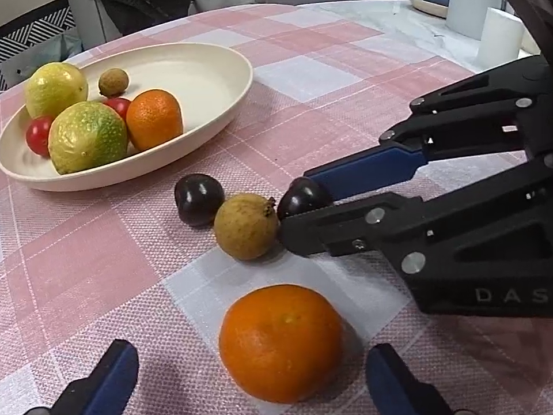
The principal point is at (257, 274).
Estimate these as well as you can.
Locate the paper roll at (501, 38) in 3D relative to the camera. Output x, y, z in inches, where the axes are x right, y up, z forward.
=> (18.6, 15.8, 17.7)
